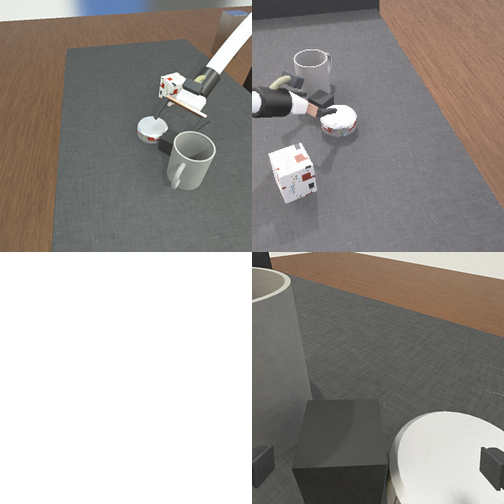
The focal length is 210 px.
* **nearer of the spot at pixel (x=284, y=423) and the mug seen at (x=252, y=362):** the mug seen at (x=252, y=362)
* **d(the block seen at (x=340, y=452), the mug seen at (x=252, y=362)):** 6.3 cm
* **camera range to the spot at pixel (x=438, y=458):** 11.8 cm
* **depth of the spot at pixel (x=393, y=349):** 27.4 cm
